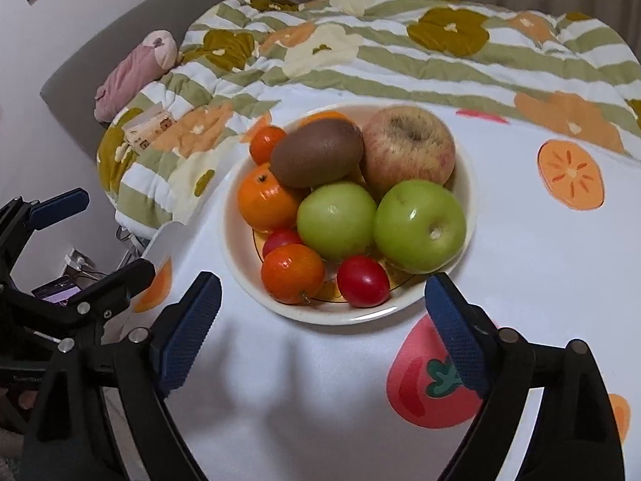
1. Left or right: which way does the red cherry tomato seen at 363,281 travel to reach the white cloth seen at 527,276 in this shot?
right
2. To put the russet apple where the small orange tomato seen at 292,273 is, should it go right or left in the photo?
left
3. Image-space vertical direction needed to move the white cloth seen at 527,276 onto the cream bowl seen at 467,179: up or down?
up
